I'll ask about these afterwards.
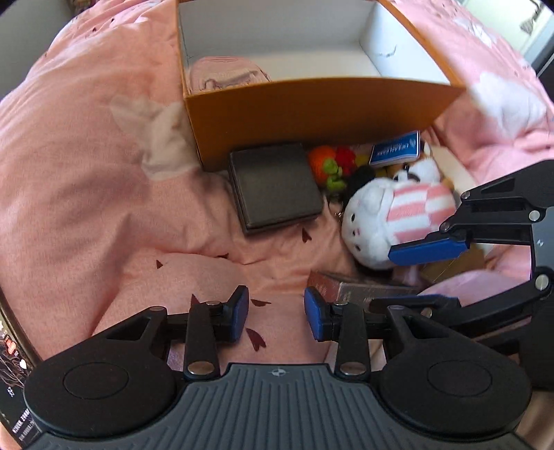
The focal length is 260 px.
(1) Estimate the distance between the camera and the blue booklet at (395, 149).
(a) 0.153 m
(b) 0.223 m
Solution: b
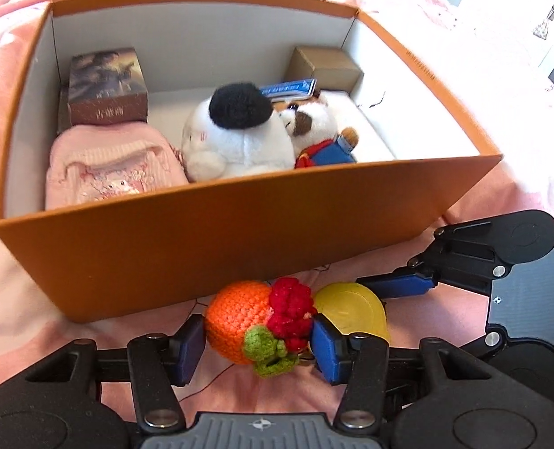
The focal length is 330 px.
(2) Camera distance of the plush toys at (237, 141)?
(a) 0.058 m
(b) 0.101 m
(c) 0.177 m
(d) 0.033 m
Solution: c
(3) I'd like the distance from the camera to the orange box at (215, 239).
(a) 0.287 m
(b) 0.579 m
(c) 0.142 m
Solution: c
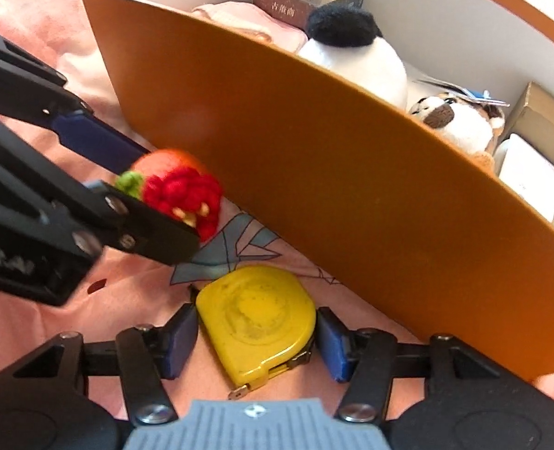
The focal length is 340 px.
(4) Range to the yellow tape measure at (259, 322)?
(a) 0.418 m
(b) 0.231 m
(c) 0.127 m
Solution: c
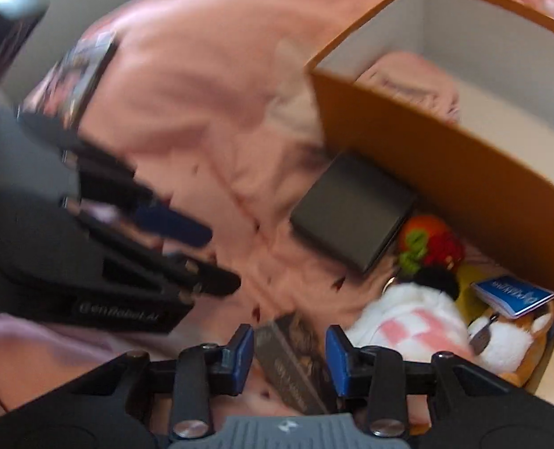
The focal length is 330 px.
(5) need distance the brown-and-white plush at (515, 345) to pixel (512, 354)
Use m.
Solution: 0.005 m
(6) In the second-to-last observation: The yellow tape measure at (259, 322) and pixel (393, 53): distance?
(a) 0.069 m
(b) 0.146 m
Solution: b
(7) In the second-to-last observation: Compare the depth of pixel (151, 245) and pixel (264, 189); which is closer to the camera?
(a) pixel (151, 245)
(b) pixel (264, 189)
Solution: a
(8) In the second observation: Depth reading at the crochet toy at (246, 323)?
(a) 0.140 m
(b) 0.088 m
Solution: a
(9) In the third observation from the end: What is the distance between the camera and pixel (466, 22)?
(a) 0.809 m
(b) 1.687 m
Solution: a
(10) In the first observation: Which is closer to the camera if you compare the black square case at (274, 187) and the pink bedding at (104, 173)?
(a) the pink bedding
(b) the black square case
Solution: a
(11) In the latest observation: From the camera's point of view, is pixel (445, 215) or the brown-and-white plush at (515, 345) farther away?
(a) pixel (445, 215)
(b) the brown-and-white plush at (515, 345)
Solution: a
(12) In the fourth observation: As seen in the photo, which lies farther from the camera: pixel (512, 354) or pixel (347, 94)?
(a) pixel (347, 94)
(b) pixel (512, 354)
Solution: a
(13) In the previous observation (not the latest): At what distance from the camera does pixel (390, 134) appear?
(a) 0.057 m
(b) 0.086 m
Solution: b
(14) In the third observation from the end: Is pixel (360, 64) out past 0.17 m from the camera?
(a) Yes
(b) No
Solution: a
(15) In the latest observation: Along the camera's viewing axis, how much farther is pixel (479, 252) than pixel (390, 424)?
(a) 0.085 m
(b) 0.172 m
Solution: b
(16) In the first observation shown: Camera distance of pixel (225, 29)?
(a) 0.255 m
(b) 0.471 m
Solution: a
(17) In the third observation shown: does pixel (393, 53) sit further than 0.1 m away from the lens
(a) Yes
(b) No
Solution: a
